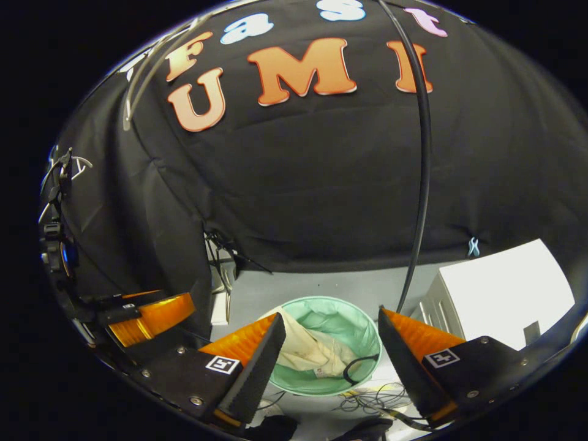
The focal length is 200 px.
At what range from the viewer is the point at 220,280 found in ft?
4.434

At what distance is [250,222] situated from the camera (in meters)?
1.166

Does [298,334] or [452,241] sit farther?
[452,241]

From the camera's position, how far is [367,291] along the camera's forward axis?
1107 millimetres

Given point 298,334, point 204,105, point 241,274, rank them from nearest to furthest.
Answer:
1. point 298,334
2. point 204,105
3. point 241,274

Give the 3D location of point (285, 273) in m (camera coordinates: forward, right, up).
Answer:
(1.406, -0.069, -0.445)

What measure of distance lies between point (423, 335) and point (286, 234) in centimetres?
110.2

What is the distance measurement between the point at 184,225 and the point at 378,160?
1.138m

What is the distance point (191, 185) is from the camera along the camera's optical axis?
1.043 metres

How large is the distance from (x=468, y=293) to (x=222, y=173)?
3.887 feet

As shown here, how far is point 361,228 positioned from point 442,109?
0.834m

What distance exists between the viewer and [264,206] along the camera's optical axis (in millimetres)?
1057

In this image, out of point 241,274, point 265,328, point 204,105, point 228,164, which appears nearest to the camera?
point 265,328

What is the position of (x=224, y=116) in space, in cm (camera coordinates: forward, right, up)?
(72.4, -33.4, 52.4)

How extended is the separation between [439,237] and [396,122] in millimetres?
891

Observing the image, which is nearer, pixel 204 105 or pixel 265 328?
pixel 265 328

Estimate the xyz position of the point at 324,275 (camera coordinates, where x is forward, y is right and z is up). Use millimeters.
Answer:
(1307, 205, -437)

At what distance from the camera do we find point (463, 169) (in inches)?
26.45

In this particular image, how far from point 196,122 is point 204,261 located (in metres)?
0.963

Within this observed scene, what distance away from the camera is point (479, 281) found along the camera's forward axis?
1.208 ft

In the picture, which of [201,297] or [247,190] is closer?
[247,190]

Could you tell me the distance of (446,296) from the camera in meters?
0.405

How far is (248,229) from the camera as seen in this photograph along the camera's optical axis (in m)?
1.212
